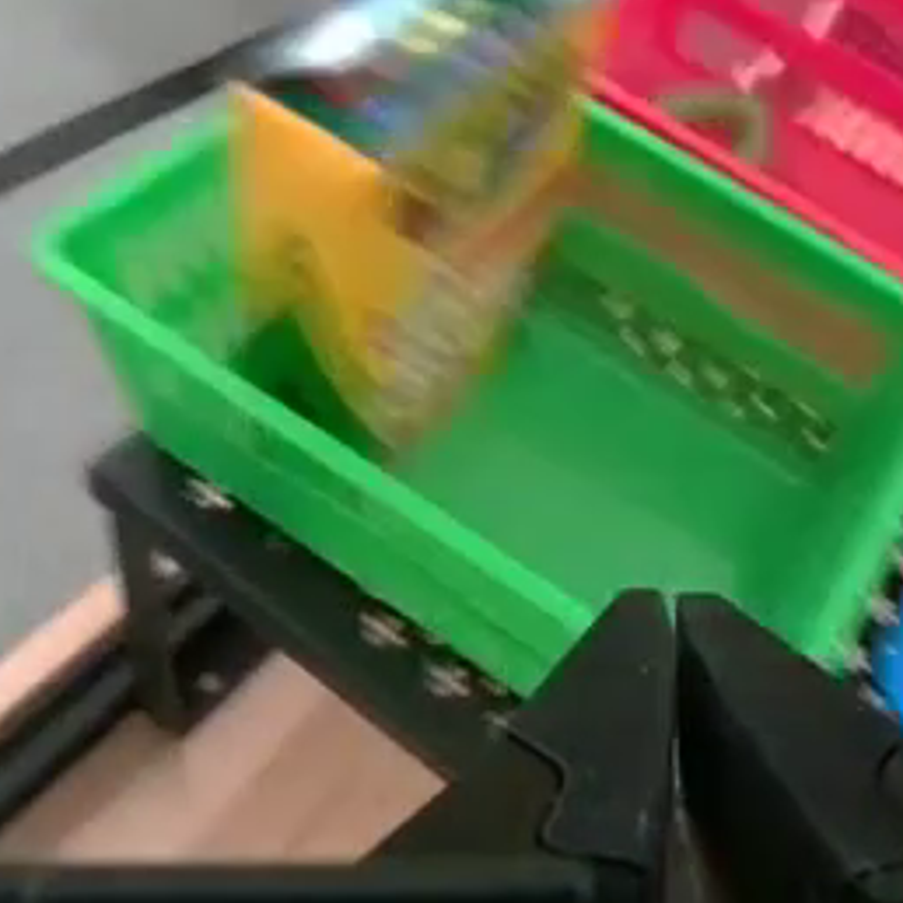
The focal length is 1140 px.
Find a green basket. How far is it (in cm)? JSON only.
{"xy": [691, 439], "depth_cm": 27.2}
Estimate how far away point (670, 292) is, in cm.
26.2
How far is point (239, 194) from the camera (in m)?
0.18
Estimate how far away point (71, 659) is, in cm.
32.7
